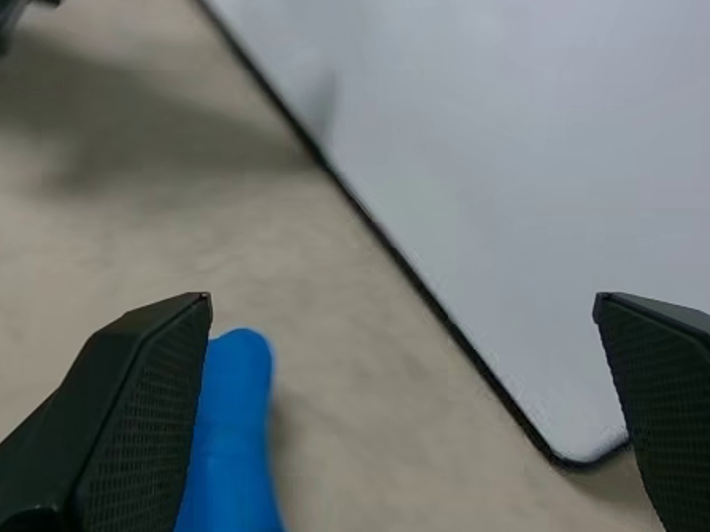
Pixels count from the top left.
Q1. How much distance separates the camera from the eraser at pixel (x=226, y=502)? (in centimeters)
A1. 13.8 cm.

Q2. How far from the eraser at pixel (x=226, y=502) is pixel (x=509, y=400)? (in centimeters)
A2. Somewhere around 12.7 cm.

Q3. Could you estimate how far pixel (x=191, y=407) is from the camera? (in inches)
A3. 3.7 in.

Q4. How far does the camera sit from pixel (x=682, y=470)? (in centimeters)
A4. It's roughly 8.0 cm from the lens.

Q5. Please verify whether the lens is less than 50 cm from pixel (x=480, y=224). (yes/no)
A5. yes

